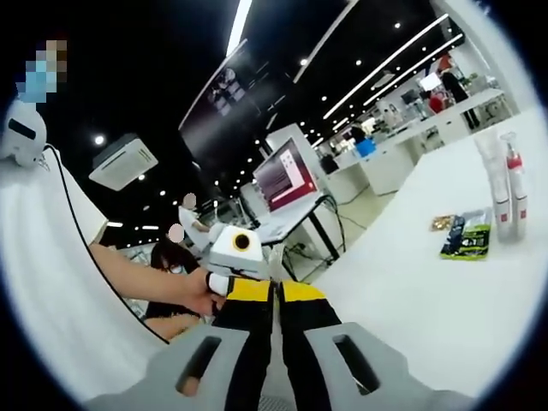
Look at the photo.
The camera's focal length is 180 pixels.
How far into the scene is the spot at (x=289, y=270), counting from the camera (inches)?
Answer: 62.7 in
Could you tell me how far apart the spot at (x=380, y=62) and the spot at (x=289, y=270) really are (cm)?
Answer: 534.0 cm
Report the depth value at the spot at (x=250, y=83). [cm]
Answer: 56.5 cm
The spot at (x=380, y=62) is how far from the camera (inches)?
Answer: 123.3 in
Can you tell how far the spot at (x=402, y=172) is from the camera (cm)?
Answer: 218.0 cm
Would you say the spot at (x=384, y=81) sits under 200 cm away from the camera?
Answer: no
